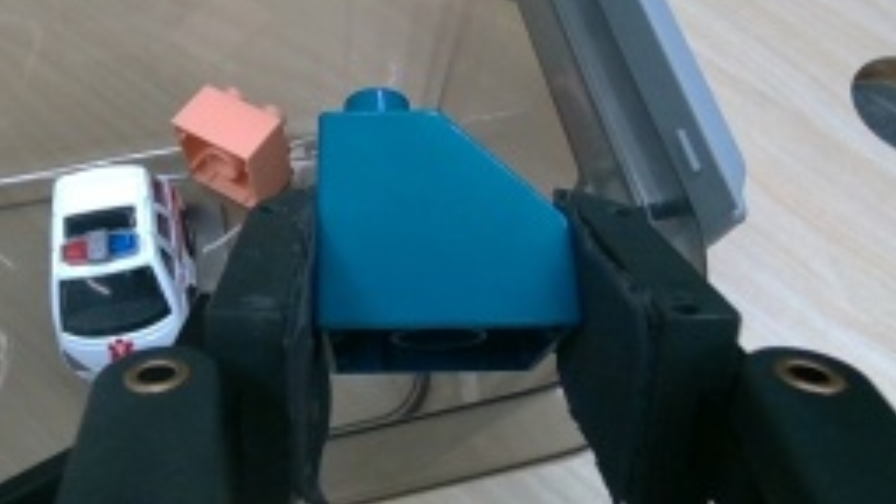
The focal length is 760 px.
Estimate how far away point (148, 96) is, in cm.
27.3
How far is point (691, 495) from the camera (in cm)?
7.5
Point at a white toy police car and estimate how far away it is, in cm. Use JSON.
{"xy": [113, 271], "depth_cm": 21.8}
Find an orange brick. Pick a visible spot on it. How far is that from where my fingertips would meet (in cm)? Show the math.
Where the fingertips would meet: at (433, 243), depth ≈ 11.2 cm
Orange brick: at (232, 141), depth ≈ 24.8 cm
Ahead = object depth - fingertip depth = 24.8 - 11.2 = 13.6 cm
Right of the fingertips ≈ -5.4 cm
Down from the fingertips ≈ -2.5 cm
Distance = √(ahead² + right² + down²) = √(13.6² + (-5.4)² + (-2.5)²) = 14.8 cm
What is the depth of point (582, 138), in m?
0.152
